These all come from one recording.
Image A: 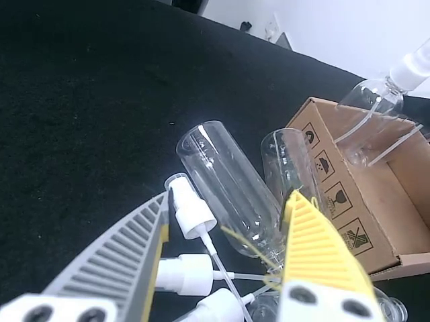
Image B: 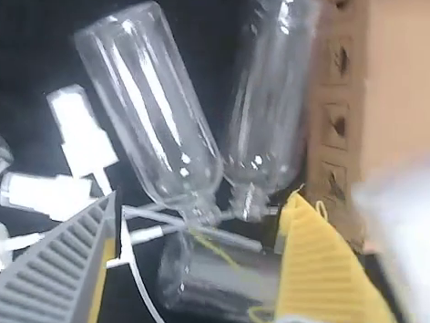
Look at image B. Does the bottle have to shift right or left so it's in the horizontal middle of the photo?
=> right
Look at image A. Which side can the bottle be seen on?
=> right
